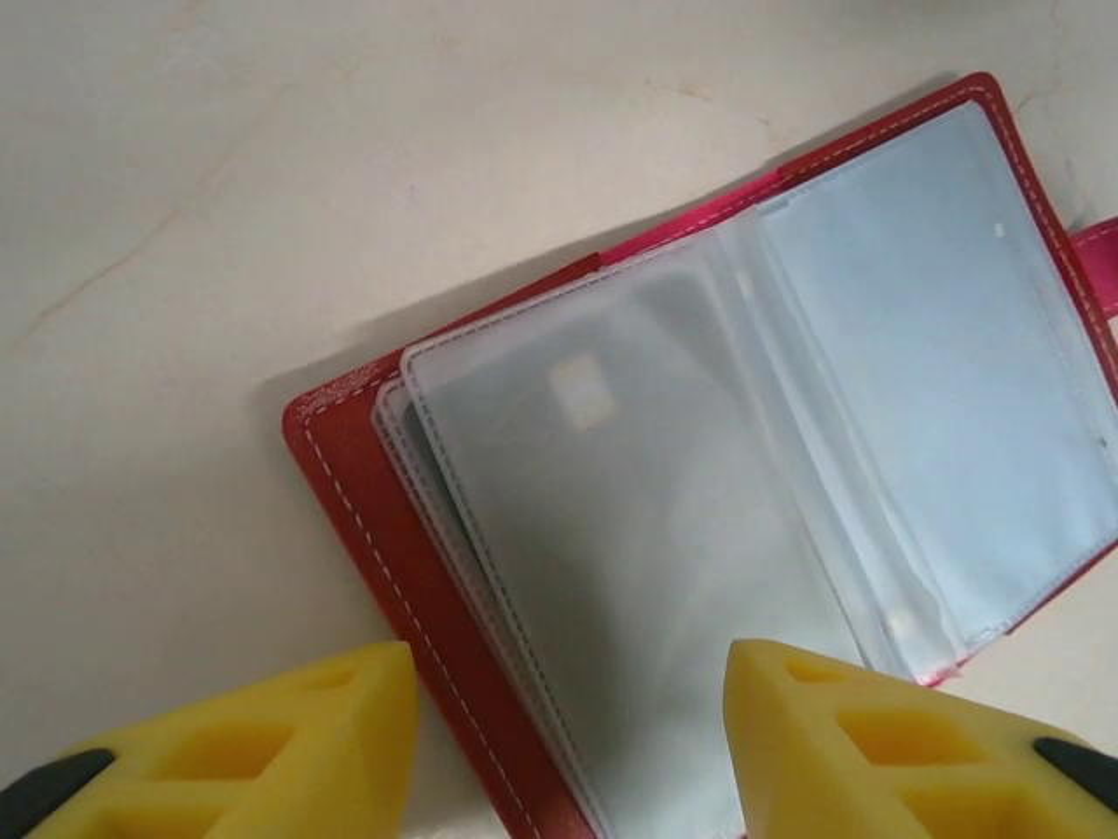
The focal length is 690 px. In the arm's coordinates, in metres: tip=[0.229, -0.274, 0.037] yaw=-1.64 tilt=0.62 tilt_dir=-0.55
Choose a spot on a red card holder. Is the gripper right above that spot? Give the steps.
Red card holder: pixel (339, 453)
Going straight down, the gripper lands at: (536, 646)
Gap right in the image ~ -0.031 m
Gap up in the image ~ 0.031 m
Image right, in the arm's axes = (cos(yaw), sin(yaw)) = (cos(-1.64), sin(-1.64)) = (-0.069, -0.998)
Image up, in the arm's axes = (-sin(yaw), cos(yaw)) = (0.998, -0.069)
Move = gap right * image right + gap up * image up = -0.031 * (-0.069, -0.998) + 0.031 * (0.998, -0.069) = (0.033, 0.029) m
Target = tip + move = (0.229, -0.274) + (0.033, 0.029) = (0.262, -0.245) m
Distance to move = sqrt(0.033**2 + 0.029**2) = 0.044 m
Lined up (within 0.02 m)? 0.044 >= 0.02, so no
